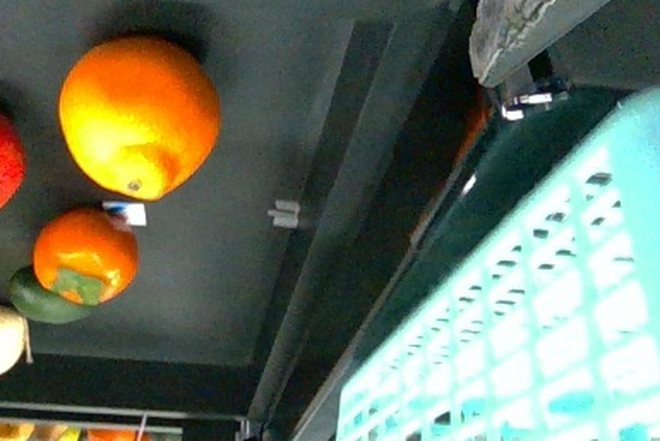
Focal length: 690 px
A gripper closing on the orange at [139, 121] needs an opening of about 0.096 metres.
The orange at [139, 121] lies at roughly 0.391 metres from the camera.
